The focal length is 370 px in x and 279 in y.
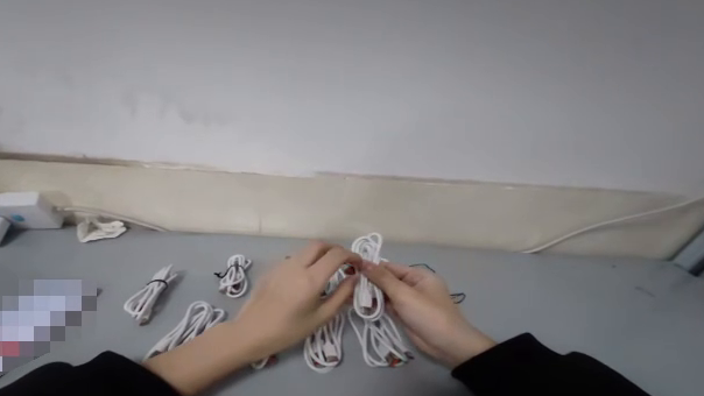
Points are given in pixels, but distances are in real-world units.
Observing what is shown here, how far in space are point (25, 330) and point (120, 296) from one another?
0.09m

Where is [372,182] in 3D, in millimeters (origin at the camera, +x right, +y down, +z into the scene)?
(25, -23, 538)

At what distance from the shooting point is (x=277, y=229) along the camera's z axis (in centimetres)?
55.0

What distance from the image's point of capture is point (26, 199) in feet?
1.45

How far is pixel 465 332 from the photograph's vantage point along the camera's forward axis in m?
0.27

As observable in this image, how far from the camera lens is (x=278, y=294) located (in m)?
0.24

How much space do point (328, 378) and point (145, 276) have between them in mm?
267

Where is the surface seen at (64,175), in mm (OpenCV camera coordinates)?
(-406, -44, 489)

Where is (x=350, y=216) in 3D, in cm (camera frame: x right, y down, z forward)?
(-0.4, 3.9, 55.3)

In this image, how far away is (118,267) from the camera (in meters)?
0.40

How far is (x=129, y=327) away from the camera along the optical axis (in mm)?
296

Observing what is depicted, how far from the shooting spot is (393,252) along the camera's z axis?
542 mm

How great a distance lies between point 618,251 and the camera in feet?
2.06

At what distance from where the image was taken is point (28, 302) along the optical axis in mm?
290

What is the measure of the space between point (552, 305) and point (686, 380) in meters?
0.14
